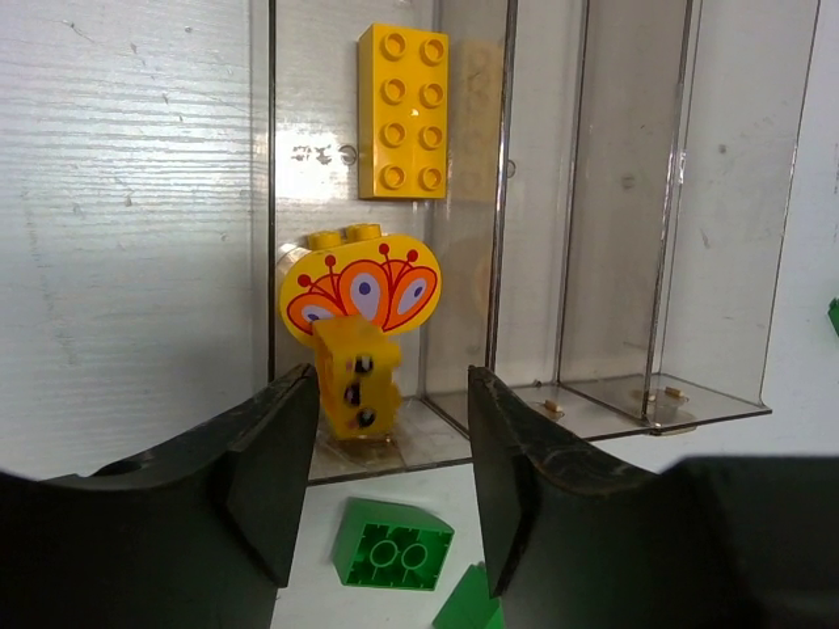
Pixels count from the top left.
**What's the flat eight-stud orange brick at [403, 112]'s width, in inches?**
About 1.4 inches.

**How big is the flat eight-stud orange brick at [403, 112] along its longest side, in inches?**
About 2.5 inches.

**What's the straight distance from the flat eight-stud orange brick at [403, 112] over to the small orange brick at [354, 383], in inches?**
About 4.2 inches.

